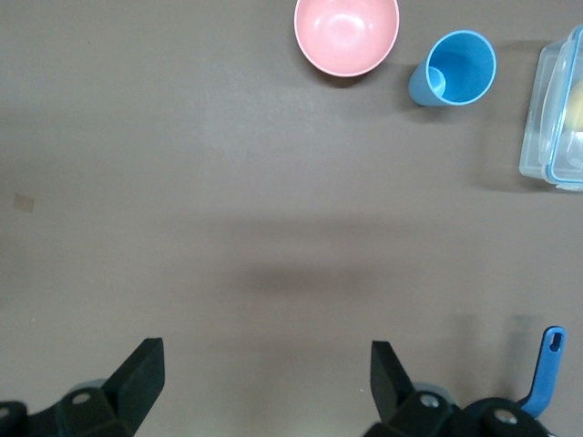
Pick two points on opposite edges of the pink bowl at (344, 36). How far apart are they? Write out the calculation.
Actual size ~ 12.7 cm
Edges: (297, 38), (395, 38)
Apparent size = 395 - 297 = 98 px
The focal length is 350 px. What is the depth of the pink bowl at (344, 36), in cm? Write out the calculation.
Distance = focal length * actual size / apparent size = 350 * 12.7 / 98 = 45.4 cm
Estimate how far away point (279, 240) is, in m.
0.549
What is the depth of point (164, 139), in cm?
52.2
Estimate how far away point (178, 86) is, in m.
0.510
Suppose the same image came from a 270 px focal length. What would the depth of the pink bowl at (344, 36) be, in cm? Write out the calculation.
Distance = focal length * actual size / apparent size = 270 * 12.7 / 98 = 35.0 cm
